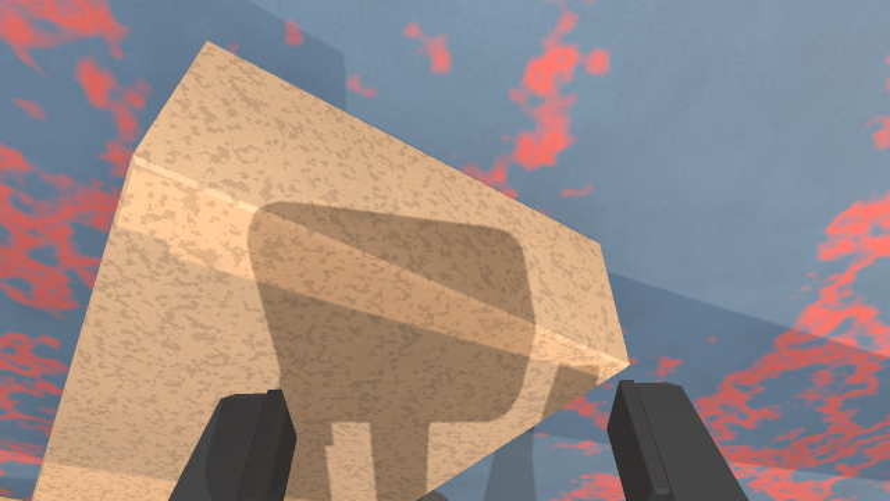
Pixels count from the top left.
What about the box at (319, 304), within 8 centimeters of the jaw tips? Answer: Yep
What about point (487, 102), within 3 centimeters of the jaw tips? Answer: Nope
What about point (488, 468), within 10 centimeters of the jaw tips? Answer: Nope
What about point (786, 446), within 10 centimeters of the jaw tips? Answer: Nope
